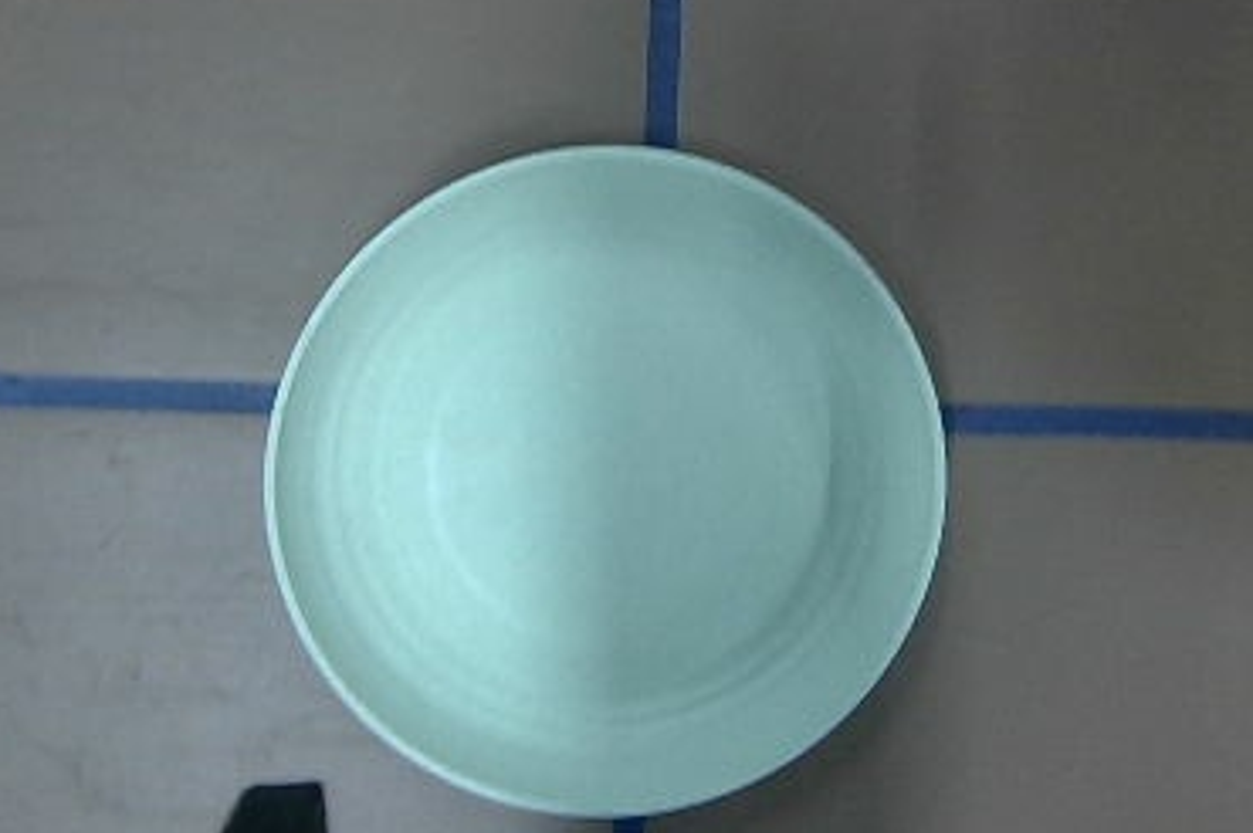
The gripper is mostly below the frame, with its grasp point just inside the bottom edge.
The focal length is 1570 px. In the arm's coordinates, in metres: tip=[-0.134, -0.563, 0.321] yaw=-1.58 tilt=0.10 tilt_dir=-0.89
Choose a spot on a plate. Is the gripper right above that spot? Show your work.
Plate: pixel (611, 441)
Going straight down, the gripper lands at: (634, 396)
Offset right in the picture ~ -0.008 m
Offset up in the picture ~ -0.014 m
Picture right, in the arm's axes = (cos(yaw), sin(yaw)) = (cos(-1.58), sin(-1.58)) = (-0.009, -1.000)
Picture up, in the arm's axes = (-sin(yaw), cos(yaw)) = (1.000, -0.009)
Move = offset right * picture right + offset up * picture up = -0.008 * (-0.009, -1.000) + (-0.014) * (1.000, -0.009) = (-0.014, 0.008) m
Target = tip + move = (-0.134, -0.563) + (-0.014, 0.008) = (-0.148, -0.555) m
Length of the move = sqrt((-0.014)**2 + 0.008**2) = 0.016 m
Lined up (within 0.02 m)? 0.016 < 0.02, so yes
